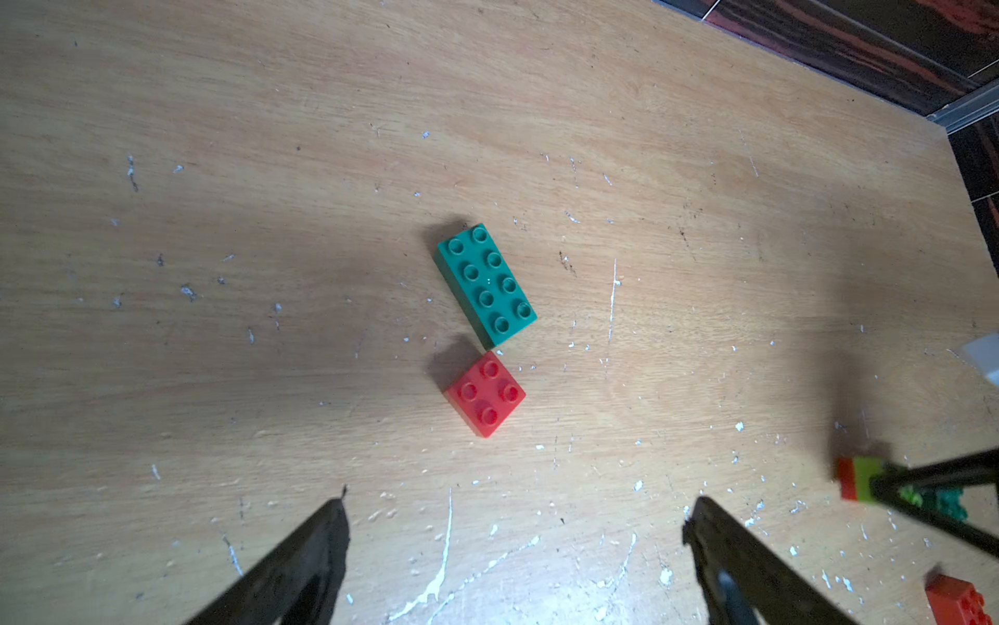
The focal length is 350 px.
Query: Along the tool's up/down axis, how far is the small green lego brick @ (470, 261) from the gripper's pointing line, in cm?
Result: 2.2 cm up.
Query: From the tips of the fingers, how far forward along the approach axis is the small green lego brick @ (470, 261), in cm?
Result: Approximately 13.4 cm.
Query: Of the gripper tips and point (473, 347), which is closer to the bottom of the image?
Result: The gripper tips.
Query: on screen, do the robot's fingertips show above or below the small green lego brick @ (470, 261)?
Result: Below.
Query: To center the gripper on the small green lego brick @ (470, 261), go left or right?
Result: Left.
